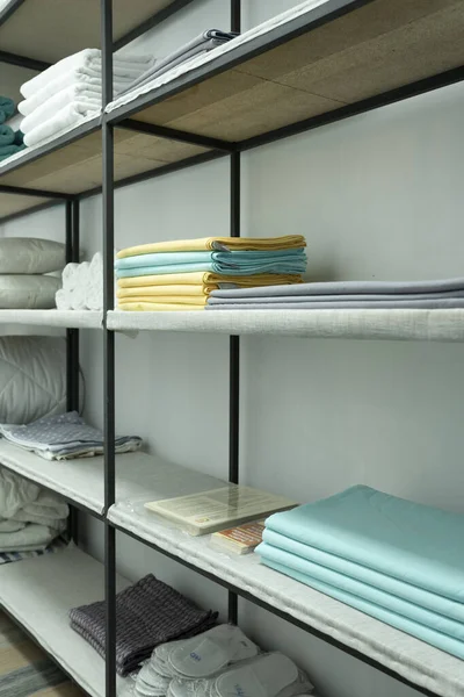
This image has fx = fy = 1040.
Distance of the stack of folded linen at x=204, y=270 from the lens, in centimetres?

201.8

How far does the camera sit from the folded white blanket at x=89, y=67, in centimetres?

239.3

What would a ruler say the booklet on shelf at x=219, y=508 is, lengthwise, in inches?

12.3

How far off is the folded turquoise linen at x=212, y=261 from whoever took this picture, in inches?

79.3

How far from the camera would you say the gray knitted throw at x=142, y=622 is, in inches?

97.0

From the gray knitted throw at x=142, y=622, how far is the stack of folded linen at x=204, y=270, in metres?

0.930

